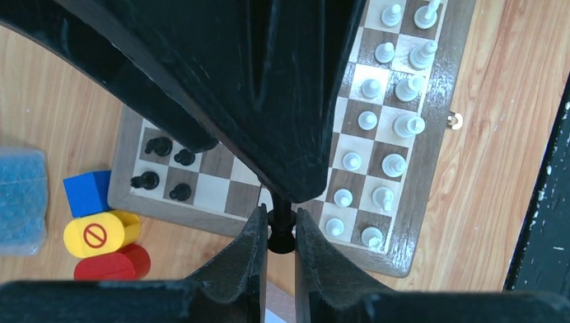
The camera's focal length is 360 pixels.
please estimate depth for pixel (x=4, y=224)
A rough figure will do. Don't use digits.
thirty-two centimetres
please estimate depth for pixel (x=35, y=63)
A rough figure will do. Don't use digits.
thirty-seven centimetres
please estimate depth for pixel (x=384, y=122)
A rough figure will do. Don't use digits.
thirty-one centimetres
